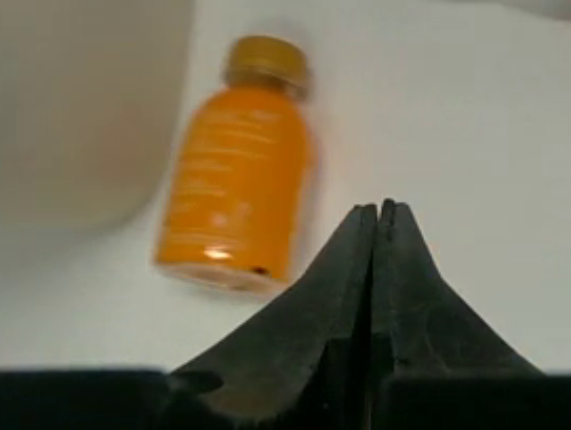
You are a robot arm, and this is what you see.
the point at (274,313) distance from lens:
3.8 in
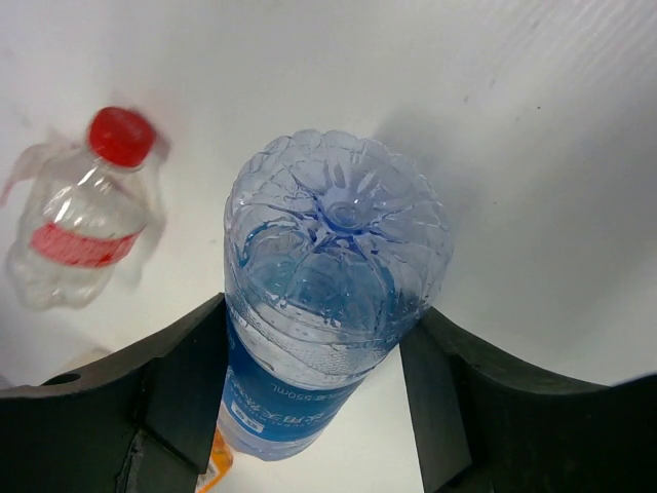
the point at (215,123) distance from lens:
8.0 in
